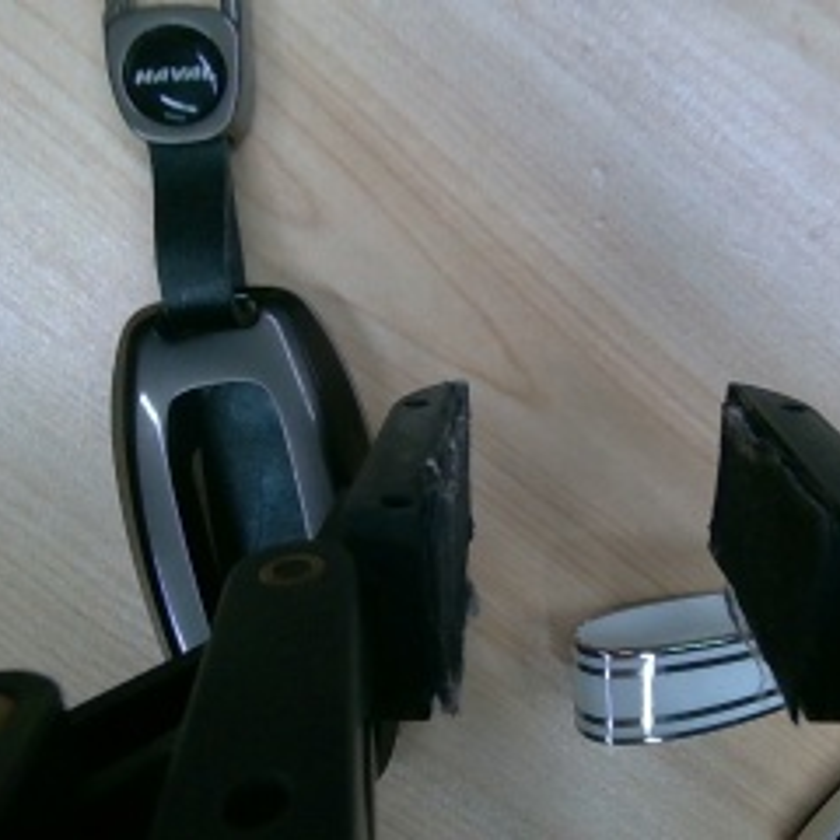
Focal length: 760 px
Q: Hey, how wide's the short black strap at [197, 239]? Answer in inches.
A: 0.5 inches.
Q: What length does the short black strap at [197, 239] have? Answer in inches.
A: 1.1 inches.
